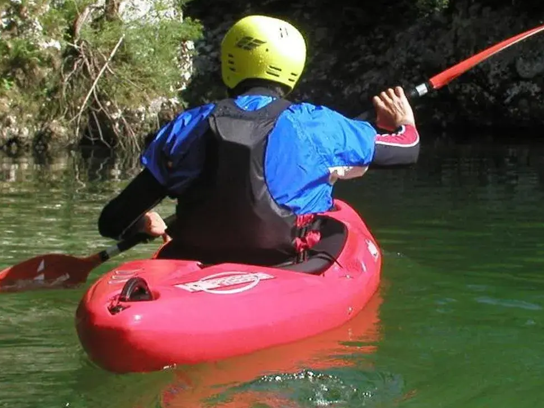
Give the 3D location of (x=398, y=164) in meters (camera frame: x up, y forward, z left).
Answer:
(0.17, 4.63, -0.55)

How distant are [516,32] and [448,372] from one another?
15.5 meters

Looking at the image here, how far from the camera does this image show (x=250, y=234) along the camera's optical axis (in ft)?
13.8

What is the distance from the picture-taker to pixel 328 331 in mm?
4472

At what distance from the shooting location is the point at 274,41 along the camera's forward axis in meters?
4.19

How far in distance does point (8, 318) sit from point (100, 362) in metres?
1.20

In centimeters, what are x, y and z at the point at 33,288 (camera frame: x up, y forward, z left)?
(-39, 520, 112)

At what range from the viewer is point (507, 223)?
7.64 metres

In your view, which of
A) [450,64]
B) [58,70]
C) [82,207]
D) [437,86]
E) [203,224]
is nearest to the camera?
[203,224]

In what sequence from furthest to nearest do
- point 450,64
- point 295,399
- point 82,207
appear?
point 450,64 → point 82,207 → point 295,399

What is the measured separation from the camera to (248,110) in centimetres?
407

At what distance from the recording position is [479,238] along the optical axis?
6.97 meters

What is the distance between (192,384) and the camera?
12.2 ft

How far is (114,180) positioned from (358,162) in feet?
21.8

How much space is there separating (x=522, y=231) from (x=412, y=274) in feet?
5.69

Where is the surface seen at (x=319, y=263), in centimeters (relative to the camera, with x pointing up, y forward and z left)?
(-25, 460, -20)

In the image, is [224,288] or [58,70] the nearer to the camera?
[224,288]

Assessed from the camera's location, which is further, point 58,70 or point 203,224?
point 58,70

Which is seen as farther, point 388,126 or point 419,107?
point 419,107

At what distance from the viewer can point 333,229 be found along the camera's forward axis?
5.03 m

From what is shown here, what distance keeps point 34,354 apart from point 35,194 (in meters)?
5.47

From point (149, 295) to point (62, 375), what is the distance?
1.31ft

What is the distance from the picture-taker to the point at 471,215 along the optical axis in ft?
26.6
